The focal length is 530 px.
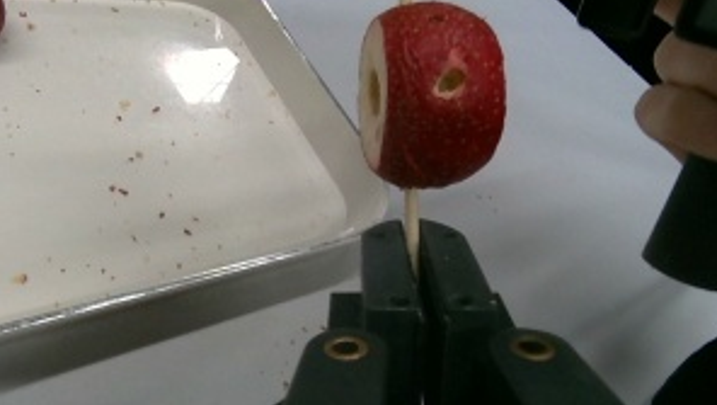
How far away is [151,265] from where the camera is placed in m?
0.14

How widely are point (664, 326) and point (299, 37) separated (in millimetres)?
211

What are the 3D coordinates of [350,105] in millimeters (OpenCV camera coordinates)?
(-4, -43, 237)

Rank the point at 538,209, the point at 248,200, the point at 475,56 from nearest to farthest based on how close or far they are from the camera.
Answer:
the point at 475,56
the point at 248,200
the point at 538,209

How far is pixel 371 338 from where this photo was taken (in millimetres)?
69

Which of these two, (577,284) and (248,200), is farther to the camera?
(577,284)

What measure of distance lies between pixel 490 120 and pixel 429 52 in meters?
0.01

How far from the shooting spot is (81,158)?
0.16m

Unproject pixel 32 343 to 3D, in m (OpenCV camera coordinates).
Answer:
(-0.077, 0.033, 0.121)

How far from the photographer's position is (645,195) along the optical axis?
297mm

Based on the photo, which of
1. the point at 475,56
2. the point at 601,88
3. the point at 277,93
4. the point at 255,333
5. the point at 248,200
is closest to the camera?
the point at 475,56

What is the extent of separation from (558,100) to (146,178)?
262mm

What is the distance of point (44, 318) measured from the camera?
109mm

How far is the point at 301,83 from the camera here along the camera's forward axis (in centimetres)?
20.9

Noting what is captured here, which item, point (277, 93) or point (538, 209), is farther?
point (538, 209)

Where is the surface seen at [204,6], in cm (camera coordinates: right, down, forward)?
(-6.7, -8.5, 23.3)

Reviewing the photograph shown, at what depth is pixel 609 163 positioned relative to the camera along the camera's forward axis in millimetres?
305

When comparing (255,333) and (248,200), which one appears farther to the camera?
(248,200)

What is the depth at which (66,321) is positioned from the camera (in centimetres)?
11.2

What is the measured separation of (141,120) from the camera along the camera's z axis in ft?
0.58

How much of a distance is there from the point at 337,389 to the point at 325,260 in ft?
0.37

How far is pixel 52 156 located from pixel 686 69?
0.18 meters

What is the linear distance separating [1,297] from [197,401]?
0.05 m
